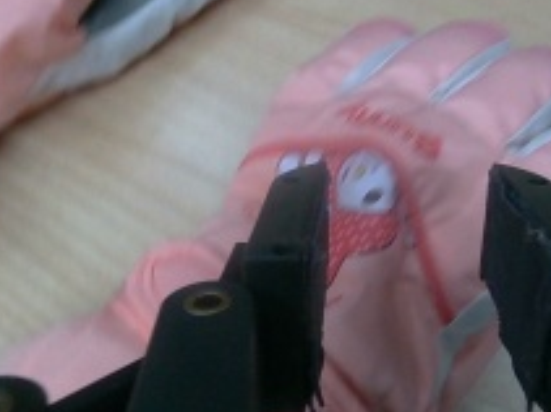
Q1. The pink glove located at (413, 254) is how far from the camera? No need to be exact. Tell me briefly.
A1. From the viewpoint of this photo, the pink glove located at (413, 254) is 13 cm away.

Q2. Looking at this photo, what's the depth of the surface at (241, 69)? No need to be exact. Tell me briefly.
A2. Along the camera's viewing axis, the surface at (241, 69) is 22 cm out.

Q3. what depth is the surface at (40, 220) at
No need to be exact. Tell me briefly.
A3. The camera sees the surface at (40, 220) at a depth of 20 cm.

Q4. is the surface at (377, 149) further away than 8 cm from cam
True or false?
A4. true

